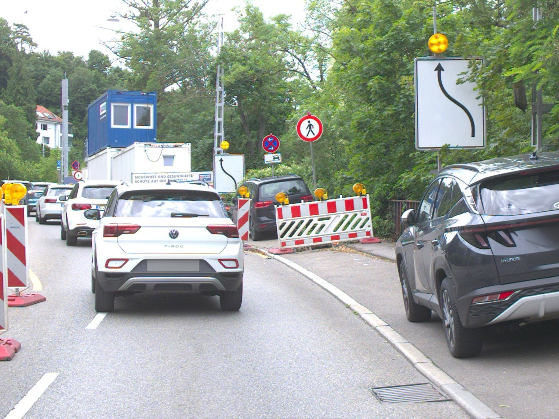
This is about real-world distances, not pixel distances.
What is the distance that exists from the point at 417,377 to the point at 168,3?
6139 centimetres

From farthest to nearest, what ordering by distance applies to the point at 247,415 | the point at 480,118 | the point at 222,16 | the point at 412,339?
the point at 222,16
the point at 480,118
the point at 412,339
the point at 247,415

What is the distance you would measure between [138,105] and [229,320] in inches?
1820

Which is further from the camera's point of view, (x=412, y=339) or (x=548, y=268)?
(x=412, y=339)

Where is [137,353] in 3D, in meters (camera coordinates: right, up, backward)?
(-1.31, -1.32, -11.05)

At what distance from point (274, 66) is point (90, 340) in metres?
40.5

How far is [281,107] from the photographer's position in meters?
55.1

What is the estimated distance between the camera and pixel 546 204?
9.67m

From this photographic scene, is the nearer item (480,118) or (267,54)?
(480,118)

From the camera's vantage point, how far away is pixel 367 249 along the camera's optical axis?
24711 millimetres

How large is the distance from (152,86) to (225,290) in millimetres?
57283

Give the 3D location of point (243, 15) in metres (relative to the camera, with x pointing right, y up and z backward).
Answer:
(-1.54, 8.19, -50.82)

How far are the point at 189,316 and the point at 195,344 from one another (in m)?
2.34

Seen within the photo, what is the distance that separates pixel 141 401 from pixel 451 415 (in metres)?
2.25

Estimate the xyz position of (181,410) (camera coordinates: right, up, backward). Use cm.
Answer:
(-68, -138, -829)

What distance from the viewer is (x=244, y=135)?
56.6 metres

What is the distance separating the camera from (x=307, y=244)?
86.8 ft

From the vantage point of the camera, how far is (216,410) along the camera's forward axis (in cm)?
831

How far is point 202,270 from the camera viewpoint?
1339 cm

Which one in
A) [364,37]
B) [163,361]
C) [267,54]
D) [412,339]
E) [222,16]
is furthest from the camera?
[222,16]

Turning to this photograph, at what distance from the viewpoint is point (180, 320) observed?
13.7 metres

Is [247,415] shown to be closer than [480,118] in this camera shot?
Yes

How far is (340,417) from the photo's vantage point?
26.8ft
